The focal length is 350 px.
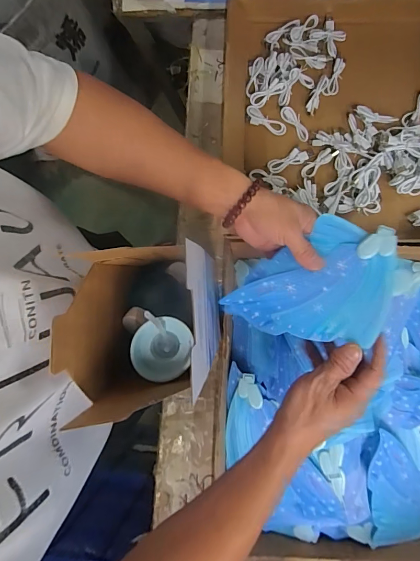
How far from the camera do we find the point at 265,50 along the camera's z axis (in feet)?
1.729

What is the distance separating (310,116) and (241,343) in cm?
37.2

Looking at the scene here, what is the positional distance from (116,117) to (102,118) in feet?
0.038

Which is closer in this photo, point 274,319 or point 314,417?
point 314,417

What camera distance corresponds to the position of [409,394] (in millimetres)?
448

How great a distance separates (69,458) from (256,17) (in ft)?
2.071

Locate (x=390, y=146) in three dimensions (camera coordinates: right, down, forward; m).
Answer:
(0.280, -0.205, 0.476)

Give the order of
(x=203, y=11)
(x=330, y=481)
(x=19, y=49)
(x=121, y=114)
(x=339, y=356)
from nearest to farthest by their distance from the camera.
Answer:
(x=19, y=49) < (x=121, y=114) < (x=339, y=356) < (x=330, y=481) < (x=203, y=11)

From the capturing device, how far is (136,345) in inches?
12.33

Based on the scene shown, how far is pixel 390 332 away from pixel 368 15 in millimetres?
510

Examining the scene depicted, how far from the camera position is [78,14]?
94.8cm

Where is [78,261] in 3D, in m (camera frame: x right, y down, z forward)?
(-0.125, -0.024, 0.369)

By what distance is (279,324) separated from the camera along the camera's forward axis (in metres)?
0.368

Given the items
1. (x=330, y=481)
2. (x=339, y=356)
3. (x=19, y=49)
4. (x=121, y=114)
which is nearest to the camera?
(x=19, y=49)

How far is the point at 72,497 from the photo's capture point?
311mm

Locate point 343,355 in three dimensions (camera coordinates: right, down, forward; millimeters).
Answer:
(131, 68, 344)

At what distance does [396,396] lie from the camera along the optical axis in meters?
0.450

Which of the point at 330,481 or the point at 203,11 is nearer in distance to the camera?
the point at 330,481

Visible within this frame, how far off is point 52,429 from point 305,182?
1.383 ft

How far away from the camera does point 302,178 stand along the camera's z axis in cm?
51.9

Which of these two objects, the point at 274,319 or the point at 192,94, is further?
the point at 192,94

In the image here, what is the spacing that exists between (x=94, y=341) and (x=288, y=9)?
0.569 m

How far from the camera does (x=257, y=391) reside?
0.495 metres
